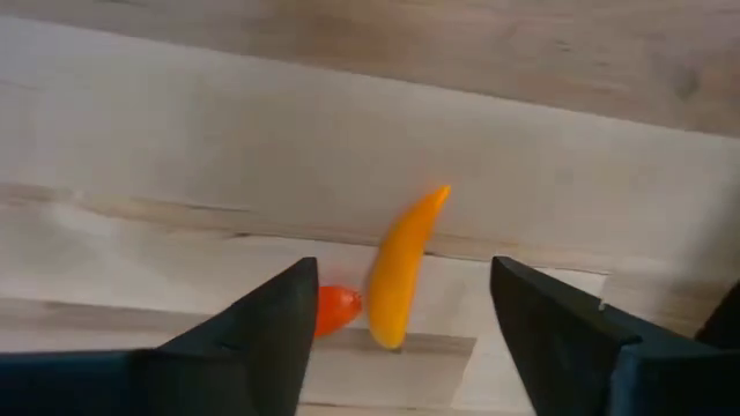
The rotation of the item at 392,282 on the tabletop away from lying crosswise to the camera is 74 degrees.
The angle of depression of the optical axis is 61 degrees.
